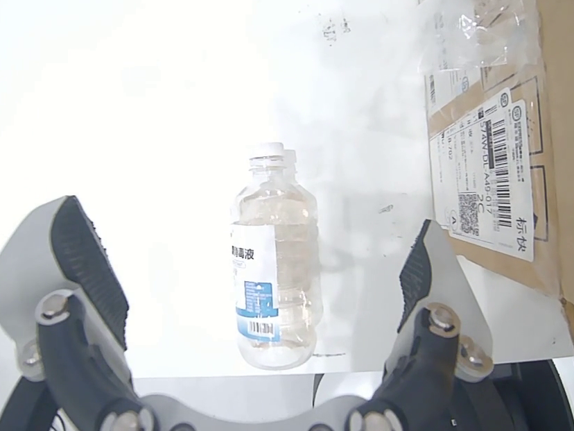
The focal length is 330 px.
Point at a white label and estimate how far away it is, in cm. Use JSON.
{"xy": [481, 181], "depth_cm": 18.9}
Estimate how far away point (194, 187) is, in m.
0.33
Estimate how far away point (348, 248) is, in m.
0.30
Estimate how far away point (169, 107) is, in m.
0.33
